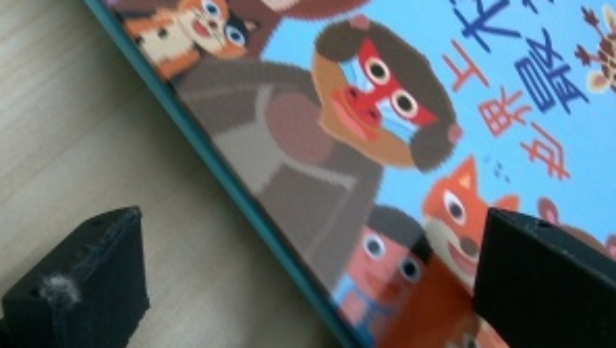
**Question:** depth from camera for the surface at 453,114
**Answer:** 13.2 cm

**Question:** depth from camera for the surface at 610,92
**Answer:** 19.1 cm

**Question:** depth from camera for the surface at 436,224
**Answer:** 10.8 cm

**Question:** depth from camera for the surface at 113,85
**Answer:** 12.2 cm

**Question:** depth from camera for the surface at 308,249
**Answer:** 8.9 cm

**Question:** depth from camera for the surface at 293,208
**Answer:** 9.1 cm

